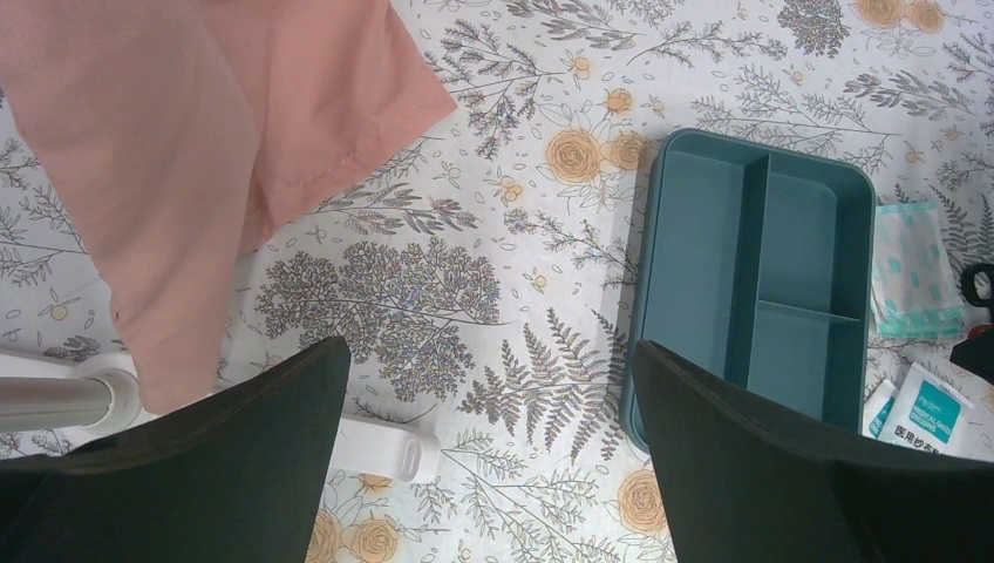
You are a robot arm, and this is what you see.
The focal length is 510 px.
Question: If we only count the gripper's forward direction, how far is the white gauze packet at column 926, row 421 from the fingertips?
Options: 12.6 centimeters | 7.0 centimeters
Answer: 7.0 centimeters

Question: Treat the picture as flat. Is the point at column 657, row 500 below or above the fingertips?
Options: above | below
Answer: below

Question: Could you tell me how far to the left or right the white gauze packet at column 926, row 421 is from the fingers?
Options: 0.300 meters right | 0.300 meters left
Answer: 0.300 meters right

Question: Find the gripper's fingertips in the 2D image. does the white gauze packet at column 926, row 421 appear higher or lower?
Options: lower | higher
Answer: lower

